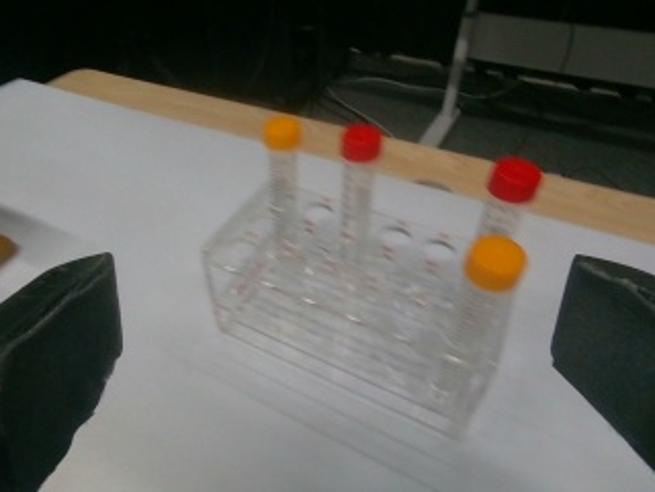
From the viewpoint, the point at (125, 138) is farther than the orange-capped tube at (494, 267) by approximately 29.0 centimetres.
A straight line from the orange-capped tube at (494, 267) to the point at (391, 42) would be 220.5 centimetres long.
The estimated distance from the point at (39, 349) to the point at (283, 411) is 20.4 centimetres.
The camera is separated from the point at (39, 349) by 6.0 centimetres.
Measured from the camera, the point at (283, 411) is 24.9 centimetres away.
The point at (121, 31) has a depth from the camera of 144.9 centimetres.
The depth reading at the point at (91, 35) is 135.2 centimetres.
